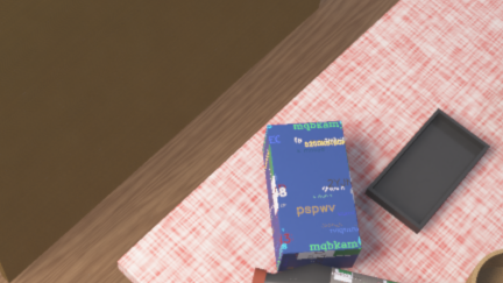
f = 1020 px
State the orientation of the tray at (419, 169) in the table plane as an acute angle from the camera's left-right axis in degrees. Approximately 50°.
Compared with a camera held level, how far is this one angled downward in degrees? Approximately 63°.
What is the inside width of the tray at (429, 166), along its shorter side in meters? Approximately 0.069 m.
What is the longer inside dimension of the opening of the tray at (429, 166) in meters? Approximately 0.136 m.
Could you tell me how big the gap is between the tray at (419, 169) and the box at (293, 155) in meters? Approximately 0.028 m.
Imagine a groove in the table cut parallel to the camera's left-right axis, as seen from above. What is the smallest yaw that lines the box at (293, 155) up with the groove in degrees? Approximately 84°.
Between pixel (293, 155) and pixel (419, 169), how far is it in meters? Approximately 0.170 m.
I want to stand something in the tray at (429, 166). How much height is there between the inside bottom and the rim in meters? Approximately 0.012 m.
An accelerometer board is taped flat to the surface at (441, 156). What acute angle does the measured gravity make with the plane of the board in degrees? Approximately 90°.
